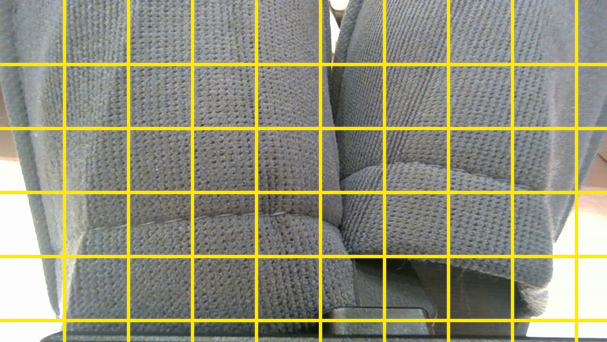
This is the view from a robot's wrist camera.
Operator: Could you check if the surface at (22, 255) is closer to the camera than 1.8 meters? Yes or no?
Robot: yes
